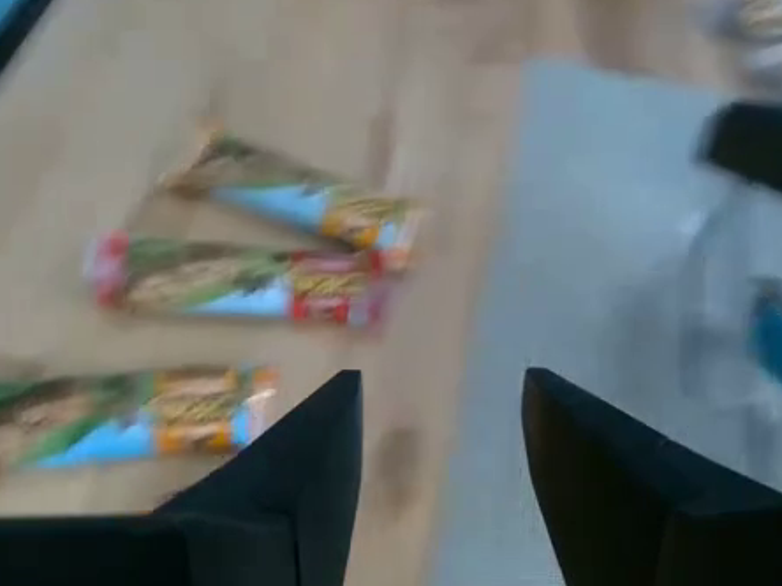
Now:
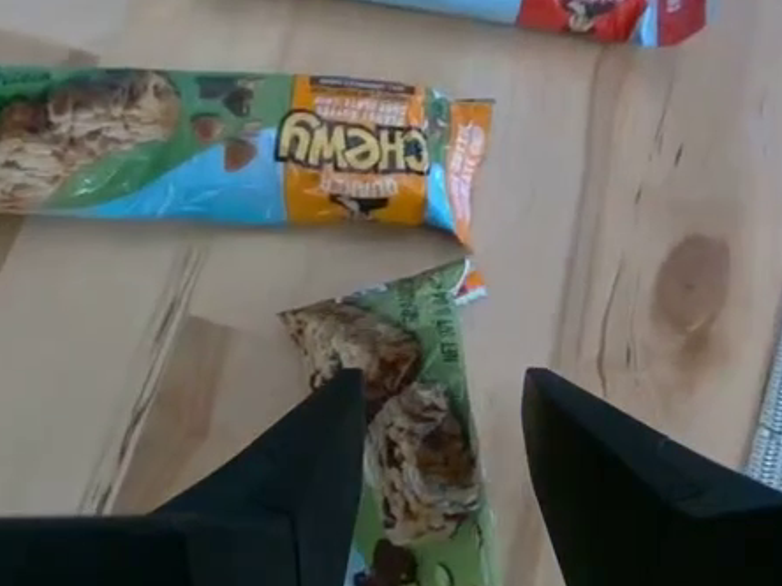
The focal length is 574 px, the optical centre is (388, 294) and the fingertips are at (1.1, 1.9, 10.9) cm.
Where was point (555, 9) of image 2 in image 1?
[305, 311]
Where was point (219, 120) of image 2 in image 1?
[115, 403]
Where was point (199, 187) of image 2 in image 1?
[104, 442]
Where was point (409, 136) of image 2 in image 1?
[225, 397]
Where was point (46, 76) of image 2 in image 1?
[14, 389]
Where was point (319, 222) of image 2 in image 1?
[175, 451]
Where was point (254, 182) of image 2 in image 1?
[136, 435]
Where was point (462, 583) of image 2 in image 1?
out of view
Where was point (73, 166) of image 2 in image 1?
[31, 438]
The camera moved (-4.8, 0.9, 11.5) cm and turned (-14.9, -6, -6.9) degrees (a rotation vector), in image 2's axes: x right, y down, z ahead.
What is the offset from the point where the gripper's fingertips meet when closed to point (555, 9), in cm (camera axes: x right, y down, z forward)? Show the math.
In image 1: (305, 311)
Lens distortion: small
Corrected for the turn = (305, 311) rotated by (14.9, 6, 6.9) degrees = (372, 153)
Shift in x = 372 - 555 = -183 px
Pixels from centre = 372 - 388 = -16 px
Depth = (focal length * move right - pixels from centre * move ahead) / shift = (574 * (-4.8) - (-16) * 11.5) / (-183) = (-2755.2 - (-184)) / (-183) = -2571.2 / (-183) = 14.1 cm
Right of the camera = (x - centre x) * depth / focal length = (555 - 388) * 14.1 / 574 = 4.1 cm
Down from the camera = (y - centre y) * depth / focal length = (9 - 294) * 14.1 / 574 = -7.0 cm
From the fingertips = (right, down, depth) - fingertips = (4.1, -7.0, 14.1) - (1.1, 1.9, 10.9) = (3.0, -8.9, 3.2) cm
Is that point where the fingertips would close? no
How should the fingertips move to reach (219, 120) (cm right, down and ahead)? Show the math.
In image 1: (115, 403)
Lens distortion: small
Corrected for the turn = (115, 403) rotated by (14.9, 6, 6.9) degrees = (186, 223)
Shift in y = 223 - 120 = 103 px
Pixels from centre = 223 - 294 = -71 px
Depth = (focal length * move down - pixels from centre * move ahead) / shift = (574 * 0.9 - (-71) * 11.5) / 103 = (516.6 - (-816.5)) / 103 = 1333.1 / 103 = 12.9 cm
Right of the camera = (x - centre x) * depth / focal length = (219 - 388) * 12.9 / 574 = -3.8 cm
Down from the camera = (y - centre y) * depth / focal length = (120 - 294) * 12.9 / 574 = -3.9 cm
From the fingertips = (right, down, depth) - fingertips = (-3.8, -3.9, 12.9) - (1.1, 1.9, 10.9) = (-4.9, -5.8, 2.0) cm
Is that point where the fingertips would close? no
